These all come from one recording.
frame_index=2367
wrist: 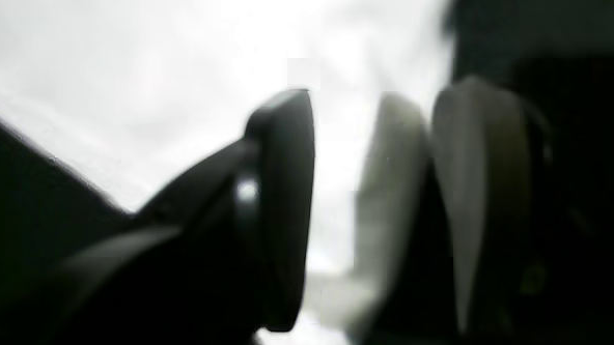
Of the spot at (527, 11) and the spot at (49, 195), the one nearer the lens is the spot at (527, 11).
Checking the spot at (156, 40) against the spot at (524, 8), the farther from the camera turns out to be the spot at (156, 40).
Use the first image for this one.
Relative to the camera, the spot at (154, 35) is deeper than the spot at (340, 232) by 4 cm.
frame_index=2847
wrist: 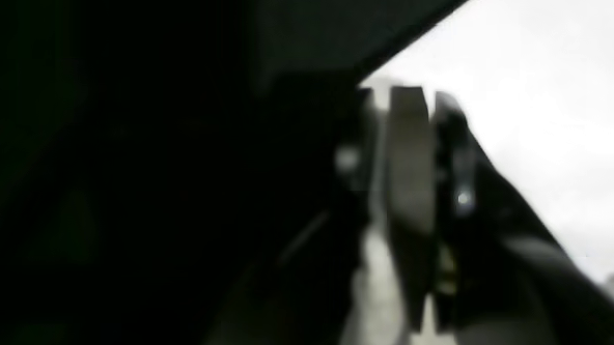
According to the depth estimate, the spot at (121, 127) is 15 cm from the camera.
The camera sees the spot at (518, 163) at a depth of 13 cm.
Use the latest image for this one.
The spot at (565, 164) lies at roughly 13 cm from the camera.
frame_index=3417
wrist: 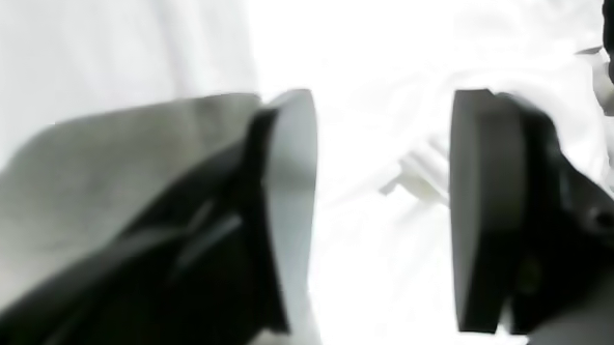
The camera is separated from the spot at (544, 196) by 8 cm.
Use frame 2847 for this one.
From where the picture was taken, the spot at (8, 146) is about 16 cm away.
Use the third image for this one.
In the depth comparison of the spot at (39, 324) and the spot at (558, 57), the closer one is the spot at (39, 324).
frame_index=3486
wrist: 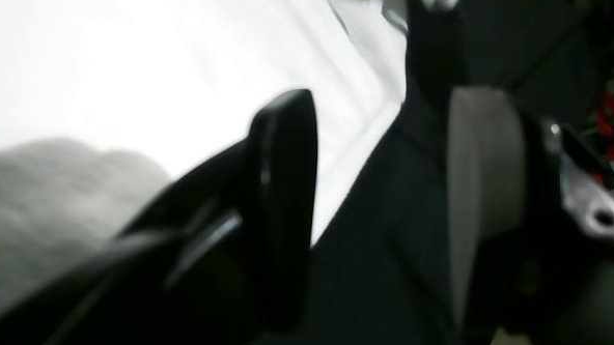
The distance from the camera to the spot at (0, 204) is 16 cm.
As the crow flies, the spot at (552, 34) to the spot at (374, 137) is 35 cm.
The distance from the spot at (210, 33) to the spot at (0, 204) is 10 cm.
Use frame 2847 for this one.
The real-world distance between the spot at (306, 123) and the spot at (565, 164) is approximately 6 cm.
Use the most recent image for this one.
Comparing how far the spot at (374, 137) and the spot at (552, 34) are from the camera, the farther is the spot at (552, 34).
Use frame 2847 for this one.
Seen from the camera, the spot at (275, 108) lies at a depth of 14 cm.
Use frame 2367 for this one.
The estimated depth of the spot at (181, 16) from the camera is 23 cm.
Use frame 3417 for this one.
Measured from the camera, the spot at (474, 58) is 23 cm away.
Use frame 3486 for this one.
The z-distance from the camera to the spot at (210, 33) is 23 cm.
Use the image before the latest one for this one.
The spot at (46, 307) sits 7 cm from the camera.
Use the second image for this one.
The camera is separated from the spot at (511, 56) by 13 cm.
